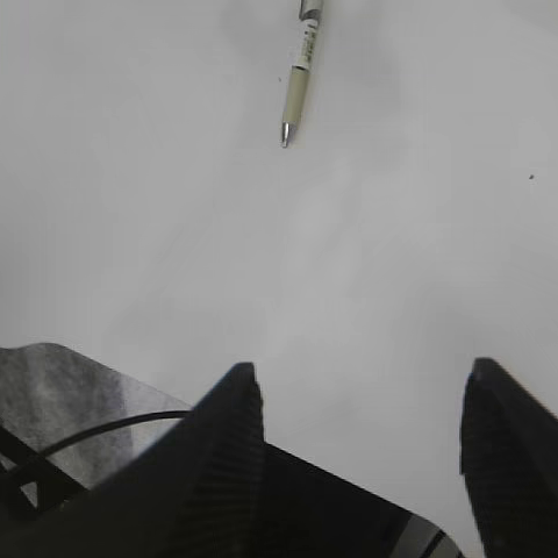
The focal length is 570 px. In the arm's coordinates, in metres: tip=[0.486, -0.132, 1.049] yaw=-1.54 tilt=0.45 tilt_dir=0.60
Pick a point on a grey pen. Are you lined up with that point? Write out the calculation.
Grey pen: pixel (295, 80)
Going straight down, the gripper lands at: (452, 276)
Gap right in the image: about -0.109 m
Gap up in the image: about 0.134 m
Image right, in the arm's axes = (cos(yaw), sin(yaw)) = (cos(-1.54), sin(-1.54)) = (0.031, -1.000)
Image up, in the arm's axes = (-sin(yaw), cos(yaw)) = (1.000, 0.031)
Move = gap right * image right + gap up * image up = -0.109 * (0.031, -1.000) + 0.134 * (1.000, 0.031) = (0.131, 0.113) m
Target = tip + move = (0.486, -0.132) + (0.131, 0.113) = (0.617, -0.019) m
Length of the move = sqrt(0.131^2 + 0.113^2) = 0.173 m
Lined up (within 0.02 m)? 0.173 >= 0.02, so no
